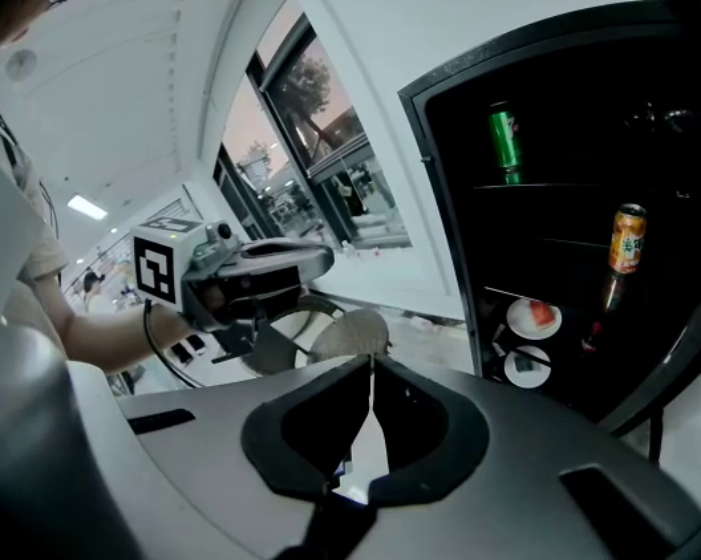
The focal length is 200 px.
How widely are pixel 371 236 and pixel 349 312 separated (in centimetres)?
70.5

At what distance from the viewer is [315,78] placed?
2.743ft

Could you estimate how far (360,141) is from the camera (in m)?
0.897

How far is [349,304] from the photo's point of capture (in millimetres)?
1652

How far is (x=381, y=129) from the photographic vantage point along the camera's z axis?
1.859 ft

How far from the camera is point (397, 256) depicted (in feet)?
3.962

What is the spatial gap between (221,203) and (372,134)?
11.125ft

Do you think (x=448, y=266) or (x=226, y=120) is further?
(x=226, y=120)

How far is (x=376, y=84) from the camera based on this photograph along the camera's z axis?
1.525 feet

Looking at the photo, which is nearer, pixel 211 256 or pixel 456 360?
pixel 211 256

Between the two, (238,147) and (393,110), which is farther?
(238,147)

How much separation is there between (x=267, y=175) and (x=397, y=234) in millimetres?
1510

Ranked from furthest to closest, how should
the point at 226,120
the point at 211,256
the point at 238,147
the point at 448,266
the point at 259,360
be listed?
the point at 238,147
the point at 226,120
the point at 448,266
the point at 259,360
the point at 211,256

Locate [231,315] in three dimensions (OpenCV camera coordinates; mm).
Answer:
(-115, 35, 183)

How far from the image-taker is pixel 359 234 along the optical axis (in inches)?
61.58

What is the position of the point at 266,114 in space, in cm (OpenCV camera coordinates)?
(-65.6, -118.3, 115.1)

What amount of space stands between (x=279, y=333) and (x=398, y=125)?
928 mm

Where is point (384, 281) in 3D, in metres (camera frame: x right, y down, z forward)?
(0.194, 0.013, 1.146)

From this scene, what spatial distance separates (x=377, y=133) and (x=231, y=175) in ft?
8.379

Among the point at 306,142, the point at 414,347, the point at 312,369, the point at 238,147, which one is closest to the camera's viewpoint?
the point at 312,369

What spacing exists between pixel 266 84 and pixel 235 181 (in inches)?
65.19

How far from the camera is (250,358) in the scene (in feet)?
2.046

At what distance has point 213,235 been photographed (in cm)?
17.6
